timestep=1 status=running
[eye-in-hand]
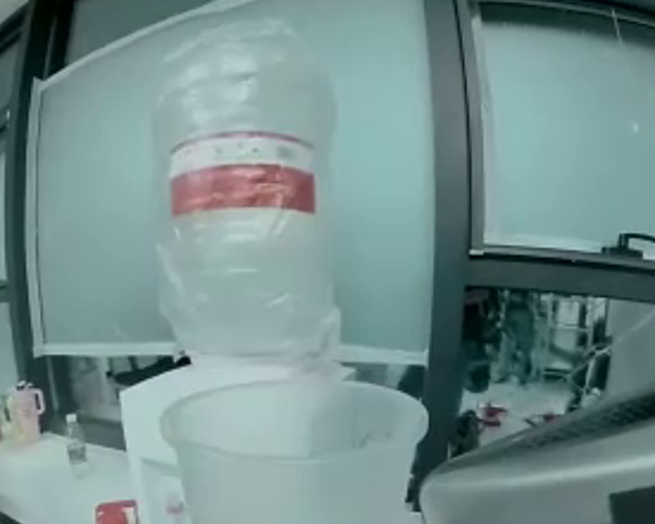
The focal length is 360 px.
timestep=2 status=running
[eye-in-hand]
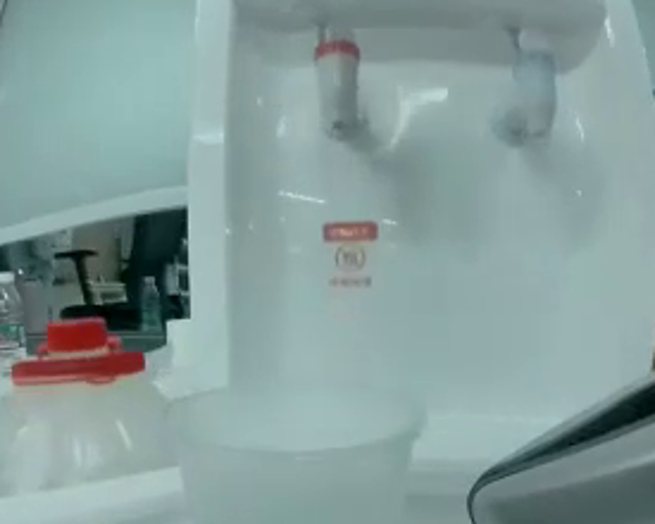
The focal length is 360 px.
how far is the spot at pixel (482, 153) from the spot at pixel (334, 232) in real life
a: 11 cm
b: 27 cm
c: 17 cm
a
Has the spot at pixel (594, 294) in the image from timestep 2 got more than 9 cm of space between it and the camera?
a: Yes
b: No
a
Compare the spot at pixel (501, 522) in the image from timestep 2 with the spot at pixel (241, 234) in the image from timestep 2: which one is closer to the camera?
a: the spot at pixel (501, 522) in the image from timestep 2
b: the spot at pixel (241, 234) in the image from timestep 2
a
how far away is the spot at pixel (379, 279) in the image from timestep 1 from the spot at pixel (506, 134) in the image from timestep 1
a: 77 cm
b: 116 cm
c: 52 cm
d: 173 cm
c
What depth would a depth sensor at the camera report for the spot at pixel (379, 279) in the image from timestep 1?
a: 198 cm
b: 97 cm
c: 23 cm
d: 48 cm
b
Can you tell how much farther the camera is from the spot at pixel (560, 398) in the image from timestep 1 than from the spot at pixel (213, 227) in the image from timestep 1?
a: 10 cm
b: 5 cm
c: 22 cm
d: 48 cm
d
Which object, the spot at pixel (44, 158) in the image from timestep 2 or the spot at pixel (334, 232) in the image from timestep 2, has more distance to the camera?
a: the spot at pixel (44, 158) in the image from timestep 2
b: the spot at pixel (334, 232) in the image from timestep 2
a
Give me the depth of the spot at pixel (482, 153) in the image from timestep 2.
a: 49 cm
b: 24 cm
b
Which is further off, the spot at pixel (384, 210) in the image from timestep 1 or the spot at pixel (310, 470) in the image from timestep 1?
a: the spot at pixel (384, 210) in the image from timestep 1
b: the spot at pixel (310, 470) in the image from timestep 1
a
